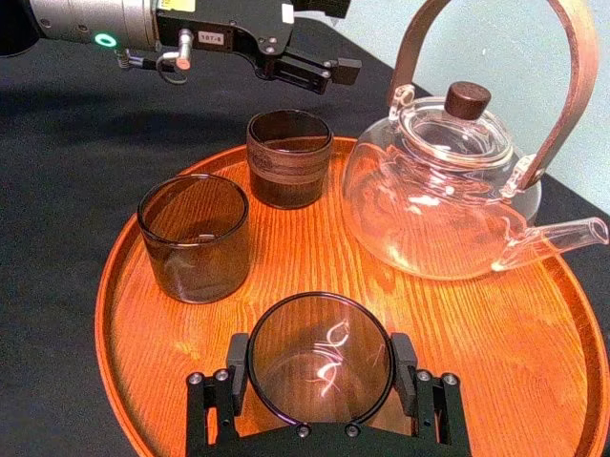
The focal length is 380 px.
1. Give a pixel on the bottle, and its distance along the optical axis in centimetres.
bottle not visible
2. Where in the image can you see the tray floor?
column 534, row 363
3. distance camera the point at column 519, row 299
26.9 cm
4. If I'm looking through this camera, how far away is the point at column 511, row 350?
23.9 cm
